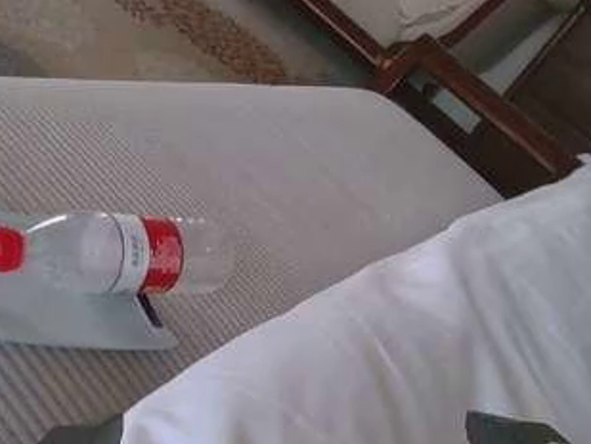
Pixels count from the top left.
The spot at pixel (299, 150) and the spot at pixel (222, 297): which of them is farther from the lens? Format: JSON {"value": "spot at pixel (299, 150)"}
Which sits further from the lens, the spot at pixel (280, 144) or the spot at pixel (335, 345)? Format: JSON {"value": "spot at pixel (280, 144)"}
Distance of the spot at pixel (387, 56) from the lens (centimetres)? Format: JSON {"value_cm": 310.3}
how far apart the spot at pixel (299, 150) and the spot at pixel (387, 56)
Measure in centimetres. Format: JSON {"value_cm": 209.2}
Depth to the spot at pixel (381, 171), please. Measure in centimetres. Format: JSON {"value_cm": 126.4}
